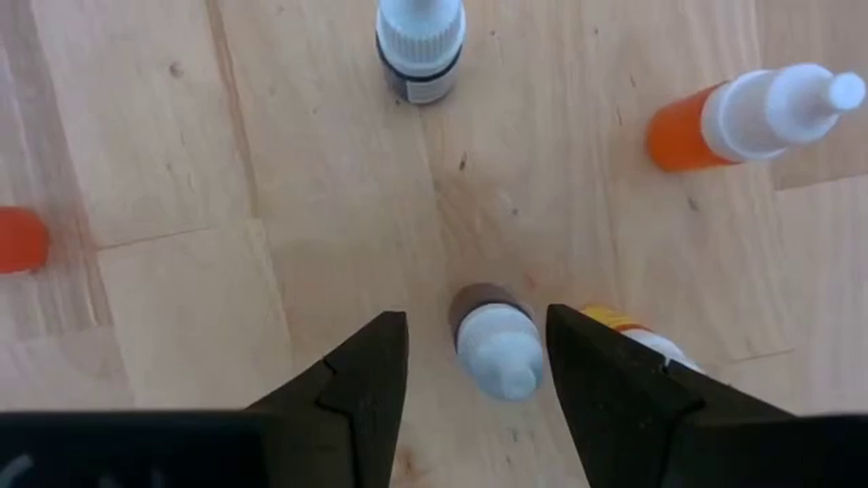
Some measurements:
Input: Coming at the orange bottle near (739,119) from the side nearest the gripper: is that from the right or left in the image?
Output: Left
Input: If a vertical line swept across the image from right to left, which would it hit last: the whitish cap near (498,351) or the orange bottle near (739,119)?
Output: The whitish cap
